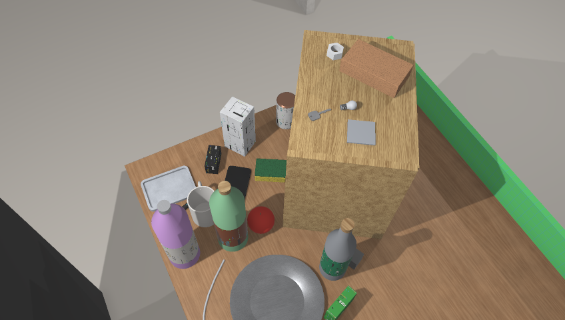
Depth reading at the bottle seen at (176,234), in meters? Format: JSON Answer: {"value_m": 1.11}
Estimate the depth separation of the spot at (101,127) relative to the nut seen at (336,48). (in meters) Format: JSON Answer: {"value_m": 1.43}
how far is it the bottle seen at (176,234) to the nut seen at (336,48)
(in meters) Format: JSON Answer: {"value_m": 0.62}
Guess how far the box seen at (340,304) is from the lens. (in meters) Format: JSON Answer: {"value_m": 1.20}
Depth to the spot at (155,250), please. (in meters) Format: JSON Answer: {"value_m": 2.27}
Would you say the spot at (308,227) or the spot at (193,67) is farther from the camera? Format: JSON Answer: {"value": "spot at (193,67)"}
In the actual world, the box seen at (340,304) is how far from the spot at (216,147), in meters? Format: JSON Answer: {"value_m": 0.60}
